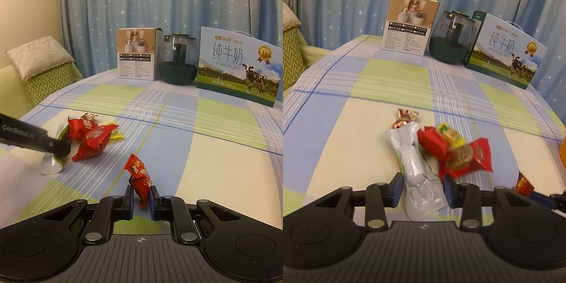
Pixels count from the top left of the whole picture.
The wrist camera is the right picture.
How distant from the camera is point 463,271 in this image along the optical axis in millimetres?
37

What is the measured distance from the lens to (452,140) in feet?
0.75

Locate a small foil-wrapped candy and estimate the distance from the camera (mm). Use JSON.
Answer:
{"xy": [404, 118], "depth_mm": 227}

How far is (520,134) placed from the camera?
0.31 metres

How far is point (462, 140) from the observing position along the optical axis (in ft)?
0.79

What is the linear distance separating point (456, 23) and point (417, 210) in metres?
0.47

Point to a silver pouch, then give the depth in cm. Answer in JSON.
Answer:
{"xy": [416, 171], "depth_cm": 15.8}

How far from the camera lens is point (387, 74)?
324 mm

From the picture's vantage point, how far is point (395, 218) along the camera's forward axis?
0.479ft

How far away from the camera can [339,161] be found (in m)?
0.17

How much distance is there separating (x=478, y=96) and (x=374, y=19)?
74.8 centimetres

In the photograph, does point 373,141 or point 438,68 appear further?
point 438,68

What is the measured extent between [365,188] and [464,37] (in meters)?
0.47

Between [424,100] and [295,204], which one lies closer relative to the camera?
[295,204]

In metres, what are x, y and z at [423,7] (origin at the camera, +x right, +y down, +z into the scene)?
(-0.002, -0.366, 0.335)

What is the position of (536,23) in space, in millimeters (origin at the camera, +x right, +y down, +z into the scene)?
(501, -521, 449)

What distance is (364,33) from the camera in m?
0.73

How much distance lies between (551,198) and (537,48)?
1.726 feet

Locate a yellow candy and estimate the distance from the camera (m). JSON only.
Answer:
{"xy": [450, 136], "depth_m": 0.233}

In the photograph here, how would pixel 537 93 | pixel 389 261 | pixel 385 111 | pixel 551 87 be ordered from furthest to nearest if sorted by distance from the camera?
pixel 551 87 → pixel 537 93 → pixel 385 111 → pixel 389 261
